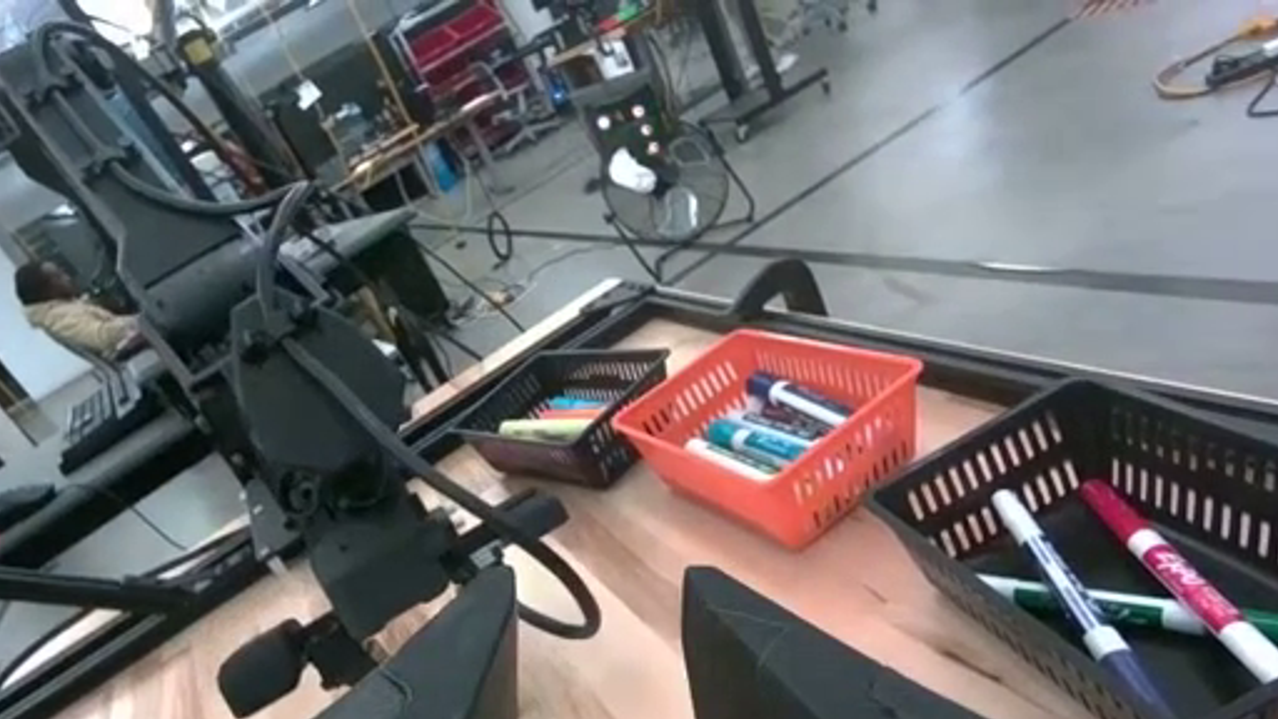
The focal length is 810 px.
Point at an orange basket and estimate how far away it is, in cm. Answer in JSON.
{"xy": [795, 503], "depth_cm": 39.6}
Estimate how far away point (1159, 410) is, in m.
0.312
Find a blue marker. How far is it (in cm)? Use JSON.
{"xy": [1109, 645], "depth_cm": 27.9}
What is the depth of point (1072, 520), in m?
0.343
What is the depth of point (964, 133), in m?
3.031
